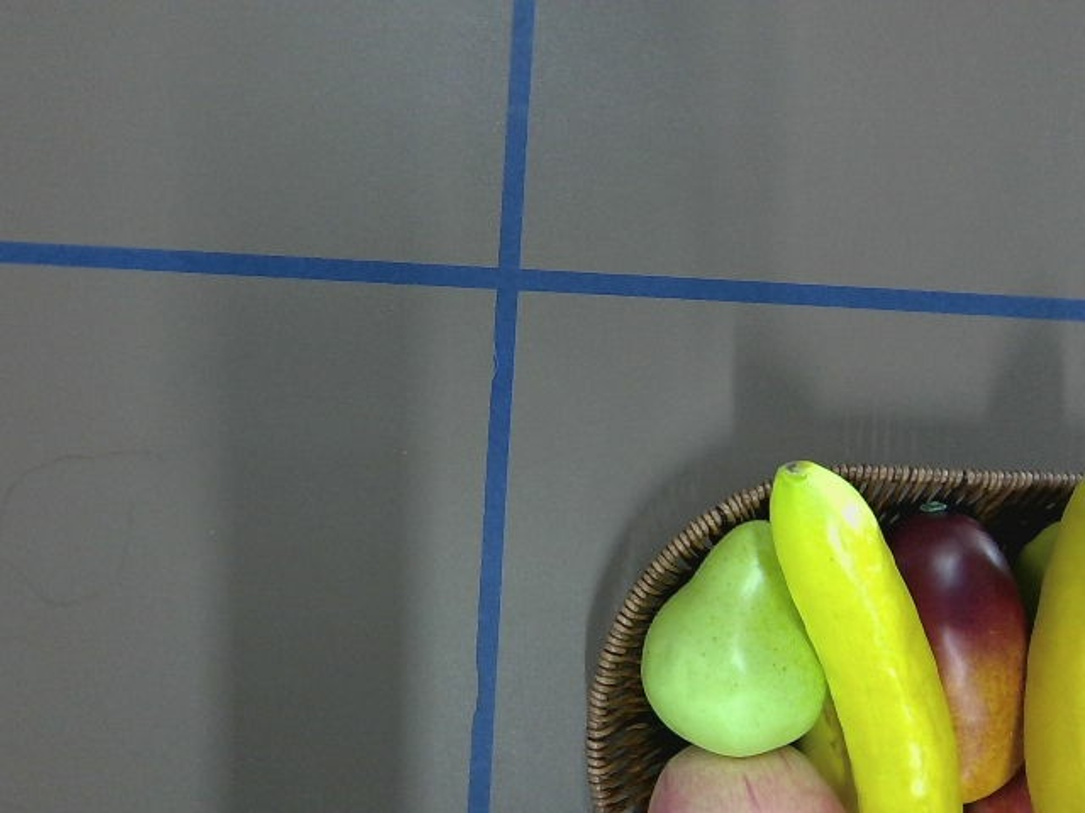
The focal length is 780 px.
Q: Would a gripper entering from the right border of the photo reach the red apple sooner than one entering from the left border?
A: Yes
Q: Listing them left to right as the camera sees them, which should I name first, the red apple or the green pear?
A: The green pear
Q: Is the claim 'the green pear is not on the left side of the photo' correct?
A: Yes
